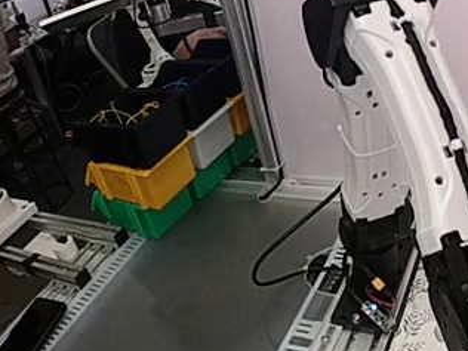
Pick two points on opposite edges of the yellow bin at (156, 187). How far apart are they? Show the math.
Real size ≈ 16.4 cm
Edge pixels: (102, 191), (194, 169)
Apparent size = √((194 - 102)² + (191 - 169)²) = 95 px
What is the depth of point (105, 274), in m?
0.815
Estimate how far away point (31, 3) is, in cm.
355.7
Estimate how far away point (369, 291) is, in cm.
62.5
